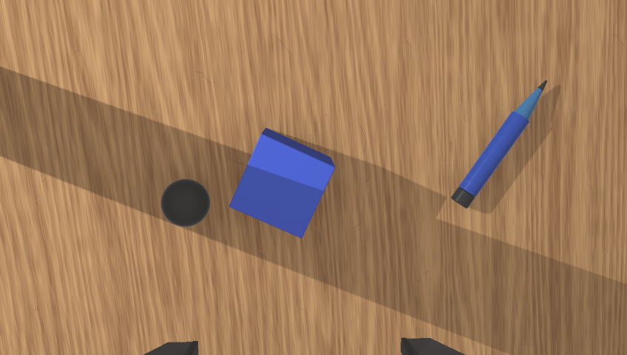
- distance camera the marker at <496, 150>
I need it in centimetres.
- Around 43.6 centimetres.
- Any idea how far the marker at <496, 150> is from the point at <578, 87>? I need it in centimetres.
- Around 9.2 centimetres.
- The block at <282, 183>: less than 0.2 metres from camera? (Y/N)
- N.
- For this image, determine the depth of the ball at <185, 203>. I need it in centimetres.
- Around 41.2 centimetres.
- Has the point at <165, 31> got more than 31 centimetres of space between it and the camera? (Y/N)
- Y.
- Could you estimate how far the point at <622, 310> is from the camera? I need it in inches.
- Around 19.0 inches.
